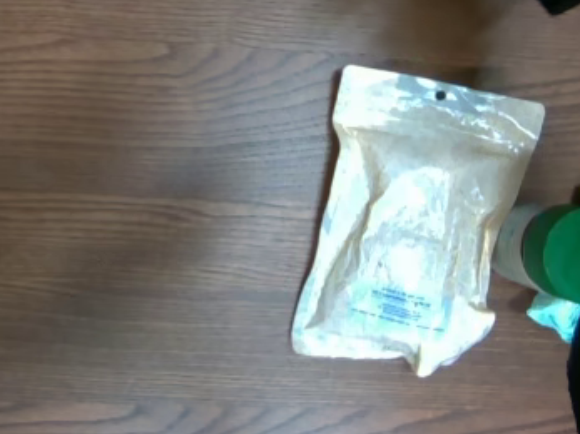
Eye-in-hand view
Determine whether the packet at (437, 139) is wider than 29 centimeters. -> No
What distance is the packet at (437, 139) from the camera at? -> Around 0.419 meters
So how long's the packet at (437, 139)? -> Around 0.217 meters
